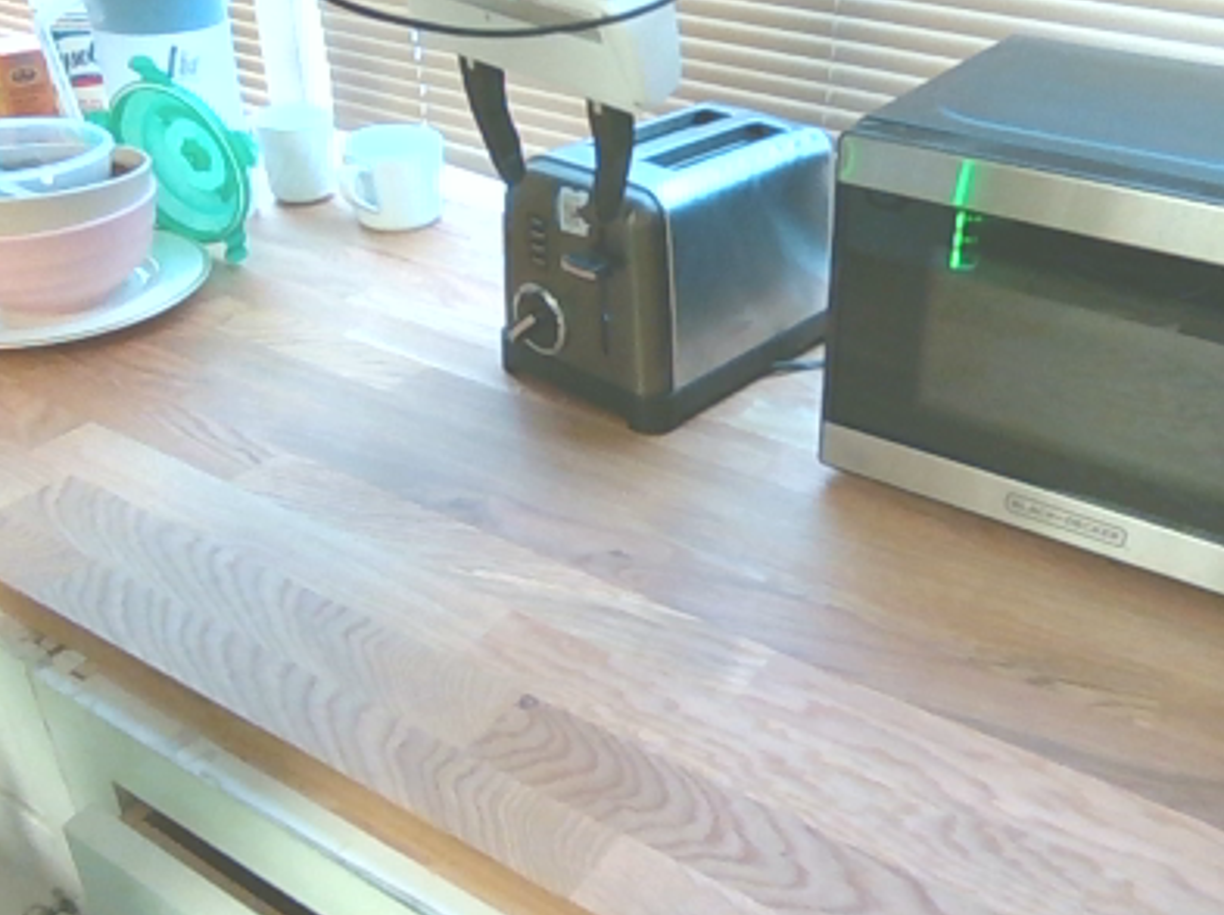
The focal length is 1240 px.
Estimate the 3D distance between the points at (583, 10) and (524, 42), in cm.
5.8
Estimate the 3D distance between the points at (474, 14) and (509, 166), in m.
0.115
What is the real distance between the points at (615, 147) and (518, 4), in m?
0.101
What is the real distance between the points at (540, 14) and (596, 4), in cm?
6.1
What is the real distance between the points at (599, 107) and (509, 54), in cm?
6.7
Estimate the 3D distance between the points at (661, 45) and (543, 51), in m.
0.082
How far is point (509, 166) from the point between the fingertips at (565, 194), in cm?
4.4
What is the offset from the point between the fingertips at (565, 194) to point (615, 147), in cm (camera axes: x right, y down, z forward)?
3.8, -1.7, -6.8
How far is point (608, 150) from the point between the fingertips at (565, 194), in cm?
8.1
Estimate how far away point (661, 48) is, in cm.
69.7
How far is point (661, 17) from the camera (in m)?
0.691
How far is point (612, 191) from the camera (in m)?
0.791
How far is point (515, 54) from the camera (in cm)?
75.2
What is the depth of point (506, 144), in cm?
82.9
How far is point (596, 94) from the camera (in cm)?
73.9
